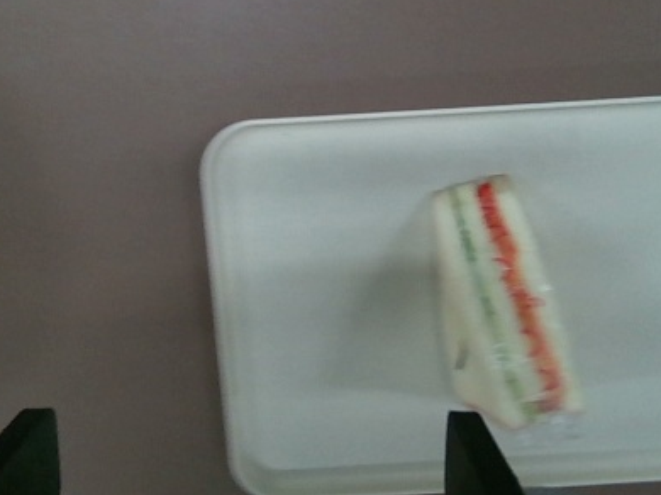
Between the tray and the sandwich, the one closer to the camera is the sandwich.
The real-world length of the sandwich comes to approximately 5.7 inches.
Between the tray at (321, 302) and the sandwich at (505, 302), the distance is 4.7 inches.
